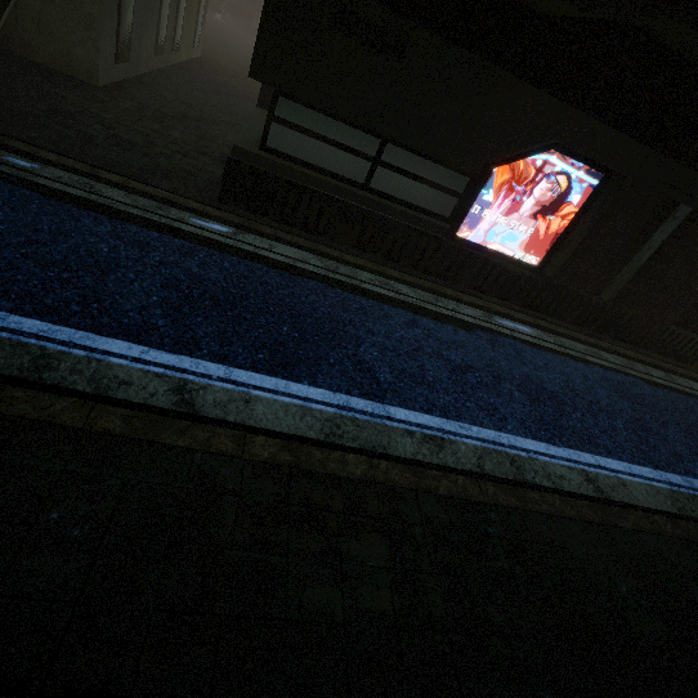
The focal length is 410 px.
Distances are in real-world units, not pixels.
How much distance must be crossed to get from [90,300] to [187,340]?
107 cm

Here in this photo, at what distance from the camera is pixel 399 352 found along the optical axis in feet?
19.2

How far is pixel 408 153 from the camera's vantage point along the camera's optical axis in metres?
7.44

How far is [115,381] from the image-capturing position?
361 centimetres

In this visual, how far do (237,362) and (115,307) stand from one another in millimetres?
1413

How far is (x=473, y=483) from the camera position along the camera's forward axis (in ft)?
14.3

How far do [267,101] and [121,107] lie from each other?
3.27m

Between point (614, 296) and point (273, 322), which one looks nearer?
point (273, 322)

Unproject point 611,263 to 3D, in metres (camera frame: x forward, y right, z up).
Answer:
(8.72, 5.43, 1.78)

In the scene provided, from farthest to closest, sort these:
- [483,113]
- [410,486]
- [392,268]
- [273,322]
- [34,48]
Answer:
1. [34,48]
2. [392,268]
3. [483,113]
4. [273,322]
5. [410,486]

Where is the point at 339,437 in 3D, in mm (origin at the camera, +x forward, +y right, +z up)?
(4180, -106, -898)

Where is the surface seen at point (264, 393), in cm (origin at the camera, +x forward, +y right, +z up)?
(421, -87, -46)

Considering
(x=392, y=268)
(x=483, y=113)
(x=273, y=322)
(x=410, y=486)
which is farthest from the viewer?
(x=392, y=268)

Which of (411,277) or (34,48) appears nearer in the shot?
(411,277)

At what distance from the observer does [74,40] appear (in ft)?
30.0

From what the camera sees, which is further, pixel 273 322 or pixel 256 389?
pixel 273 322

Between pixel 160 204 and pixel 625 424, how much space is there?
27.4ft

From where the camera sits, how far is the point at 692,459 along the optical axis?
270 inches

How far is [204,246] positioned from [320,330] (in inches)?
86.5

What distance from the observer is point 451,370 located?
604 centimetres

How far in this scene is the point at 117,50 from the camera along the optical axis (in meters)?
10.1

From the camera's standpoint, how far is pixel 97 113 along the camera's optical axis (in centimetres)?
829

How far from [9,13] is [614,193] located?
42.7 feet
